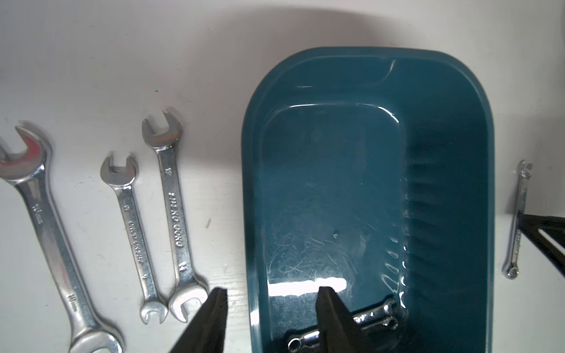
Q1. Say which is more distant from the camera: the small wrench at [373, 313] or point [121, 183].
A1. Farther: the small wrench at [373, 313]

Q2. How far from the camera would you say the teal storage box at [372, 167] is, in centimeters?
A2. 20.0 centimeters, roughly.

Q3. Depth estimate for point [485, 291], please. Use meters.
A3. Looks like 0.157 meters.

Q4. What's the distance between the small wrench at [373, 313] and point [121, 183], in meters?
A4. I'd say 0.238 meters.

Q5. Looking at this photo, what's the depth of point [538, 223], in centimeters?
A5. Maybe 23.9 centimeters.

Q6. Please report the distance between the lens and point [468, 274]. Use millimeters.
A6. The camera is 166 millimeters from point [468, 274].

